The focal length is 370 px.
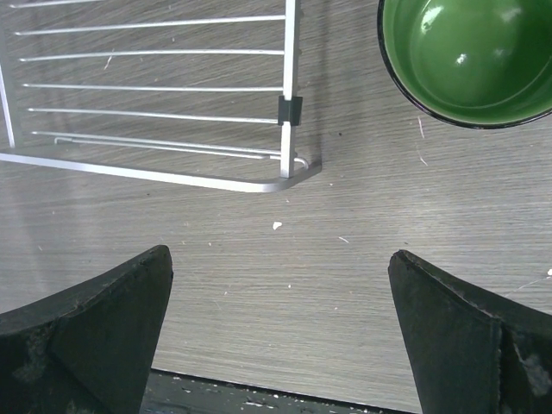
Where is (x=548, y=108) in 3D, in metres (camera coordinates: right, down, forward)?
(0.119, -0.043, 0.158)

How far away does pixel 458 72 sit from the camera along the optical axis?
0.839ft

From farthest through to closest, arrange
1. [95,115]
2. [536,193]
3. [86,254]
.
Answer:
[86,254] > [95,115] > [536,193]

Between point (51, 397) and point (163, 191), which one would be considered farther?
point (163, 191)

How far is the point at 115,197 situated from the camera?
43.5 cm

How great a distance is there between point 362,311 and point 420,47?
228 millimetres

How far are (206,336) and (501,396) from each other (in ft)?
1.31

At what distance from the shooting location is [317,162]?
32.4 cm

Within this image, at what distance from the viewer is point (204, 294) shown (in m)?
0.42

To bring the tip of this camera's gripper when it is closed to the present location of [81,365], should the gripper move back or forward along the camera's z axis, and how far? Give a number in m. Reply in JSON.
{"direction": "back", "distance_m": 0.065}

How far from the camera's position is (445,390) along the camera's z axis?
97 mm

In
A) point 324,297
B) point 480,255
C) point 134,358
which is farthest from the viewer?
point 324,297

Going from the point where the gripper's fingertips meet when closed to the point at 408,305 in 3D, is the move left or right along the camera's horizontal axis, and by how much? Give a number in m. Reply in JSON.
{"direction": "right", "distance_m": 0.044}

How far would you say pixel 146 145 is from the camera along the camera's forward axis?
39.6 cm

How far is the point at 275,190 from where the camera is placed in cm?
24.9

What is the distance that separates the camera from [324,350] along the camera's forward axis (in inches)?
14.65

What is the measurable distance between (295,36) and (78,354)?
21.6 centimetres

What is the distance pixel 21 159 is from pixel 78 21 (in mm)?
162

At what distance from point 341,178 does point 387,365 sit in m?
0.18

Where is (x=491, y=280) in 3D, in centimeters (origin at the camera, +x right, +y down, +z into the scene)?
(17.2, 5.9, 29.0)

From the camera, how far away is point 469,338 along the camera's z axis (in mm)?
85

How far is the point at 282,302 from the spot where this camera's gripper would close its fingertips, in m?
0.24

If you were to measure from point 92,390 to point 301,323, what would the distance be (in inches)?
11.98

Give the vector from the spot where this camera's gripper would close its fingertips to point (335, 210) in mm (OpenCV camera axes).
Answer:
(52, -17, 179)

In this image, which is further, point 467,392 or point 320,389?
point 320,389

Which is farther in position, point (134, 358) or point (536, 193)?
point (536, 193)

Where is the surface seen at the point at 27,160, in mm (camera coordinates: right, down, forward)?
(-218, -40, 331)
